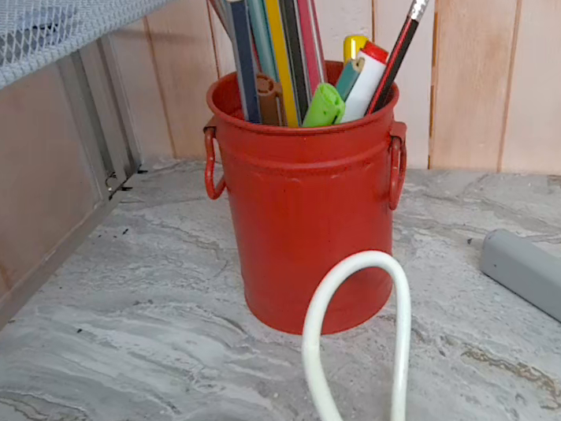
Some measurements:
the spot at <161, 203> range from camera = 42 cm
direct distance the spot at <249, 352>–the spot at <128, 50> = 27 cm
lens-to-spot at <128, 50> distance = 45 cm
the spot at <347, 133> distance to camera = 24 cm
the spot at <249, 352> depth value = 28 cm
